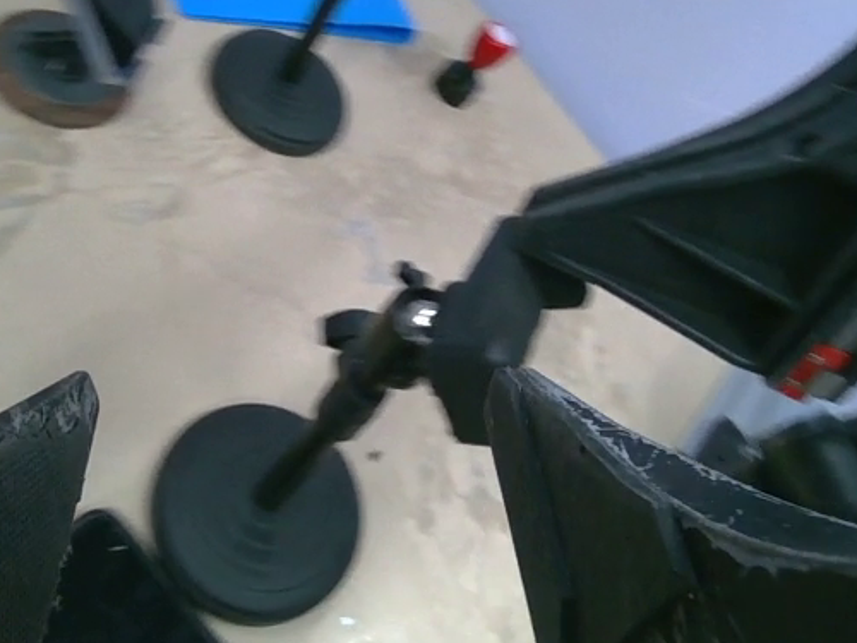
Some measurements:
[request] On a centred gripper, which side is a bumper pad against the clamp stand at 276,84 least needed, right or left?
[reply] right
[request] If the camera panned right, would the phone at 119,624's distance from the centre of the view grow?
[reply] yes
